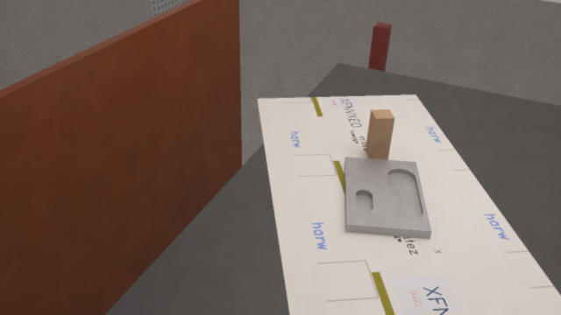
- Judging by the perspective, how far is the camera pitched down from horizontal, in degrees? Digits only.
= 33
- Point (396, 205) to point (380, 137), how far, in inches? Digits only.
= 5.4
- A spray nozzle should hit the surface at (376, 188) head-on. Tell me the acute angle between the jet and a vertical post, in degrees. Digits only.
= 0
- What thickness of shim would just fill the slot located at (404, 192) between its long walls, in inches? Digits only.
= 1.8
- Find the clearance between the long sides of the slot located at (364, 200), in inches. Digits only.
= 1.0
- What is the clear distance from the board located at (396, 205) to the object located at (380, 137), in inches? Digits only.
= 0.5
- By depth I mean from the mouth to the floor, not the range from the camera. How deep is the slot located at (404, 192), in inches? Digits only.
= 0.3
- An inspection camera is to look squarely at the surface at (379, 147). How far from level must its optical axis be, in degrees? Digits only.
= 0
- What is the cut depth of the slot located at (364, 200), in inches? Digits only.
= 0.3
